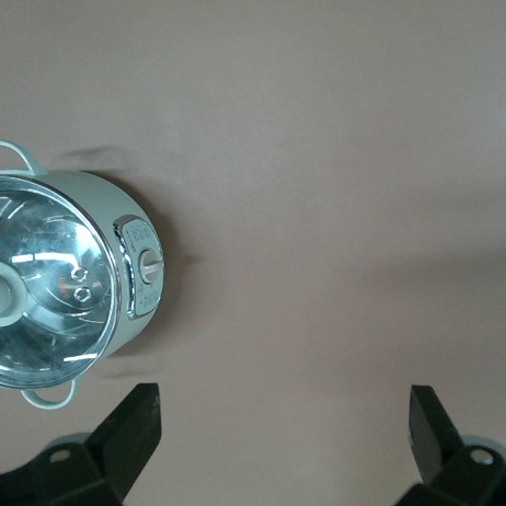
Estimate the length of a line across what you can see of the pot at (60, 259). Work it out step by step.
True span ≈ 26.3 cm
Edges: (3, 385), (85, 173)
Span in pixels = √((85 - 3)² + (385 - 173)²) = 227 px
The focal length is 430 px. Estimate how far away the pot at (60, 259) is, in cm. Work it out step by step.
Depth = focal length × true span / span in pixels = 430 × 26.3 / 227 = 49.8 cm
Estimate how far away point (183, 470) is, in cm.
64.2
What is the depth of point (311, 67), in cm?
53.1
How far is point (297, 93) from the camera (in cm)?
53.8
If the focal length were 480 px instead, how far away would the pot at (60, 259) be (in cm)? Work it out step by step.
Depth = focal length × true span / span in pixels = 480 × 26.3 / 227 = 55.6 cm
